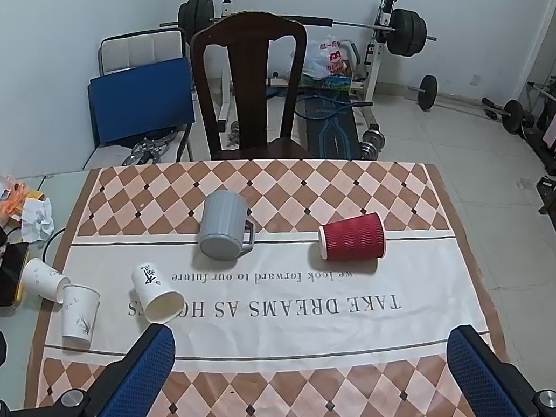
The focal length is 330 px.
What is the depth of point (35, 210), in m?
0.584
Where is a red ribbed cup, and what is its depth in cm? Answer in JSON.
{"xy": [352, 237], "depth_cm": 56.9}
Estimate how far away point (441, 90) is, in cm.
254.2
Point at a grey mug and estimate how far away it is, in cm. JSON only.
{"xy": [223, 224], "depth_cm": 55.0}
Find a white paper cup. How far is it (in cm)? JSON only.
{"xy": [157, 296], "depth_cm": 45.9}
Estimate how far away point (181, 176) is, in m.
0.712
